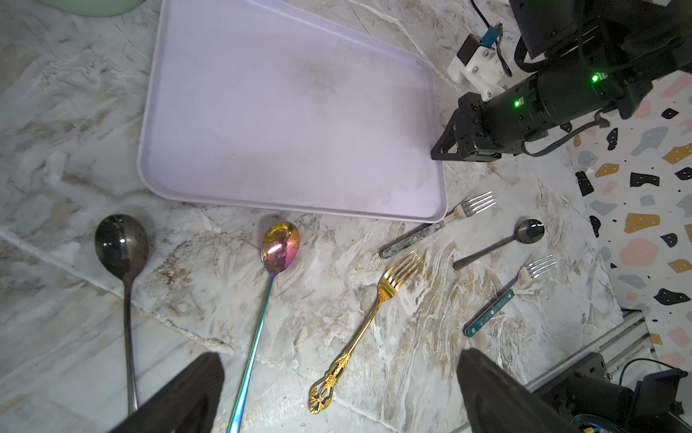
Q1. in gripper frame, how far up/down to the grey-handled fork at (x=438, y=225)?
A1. 0.078m down

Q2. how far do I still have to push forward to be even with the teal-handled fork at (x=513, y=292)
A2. about 0.235m

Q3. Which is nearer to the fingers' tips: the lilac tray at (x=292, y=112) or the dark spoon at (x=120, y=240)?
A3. the dark spoon

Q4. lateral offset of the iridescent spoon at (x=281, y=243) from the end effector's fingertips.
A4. 0.063m to the left

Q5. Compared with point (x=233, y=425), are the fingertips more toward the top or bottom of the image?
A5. top

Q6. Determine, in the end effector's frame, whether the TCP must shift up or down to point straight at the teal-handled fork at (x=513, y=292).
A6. down

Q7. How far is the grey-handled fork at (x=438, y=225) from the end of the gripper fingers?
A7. about 0.307m

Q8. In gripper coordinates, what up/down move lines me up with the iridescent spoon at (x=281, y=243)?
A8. 0.043m down

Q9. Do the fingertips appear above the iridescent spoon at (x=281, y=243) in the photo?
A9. no

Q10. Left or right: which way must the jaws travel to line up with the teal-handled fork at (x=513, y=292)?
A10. right

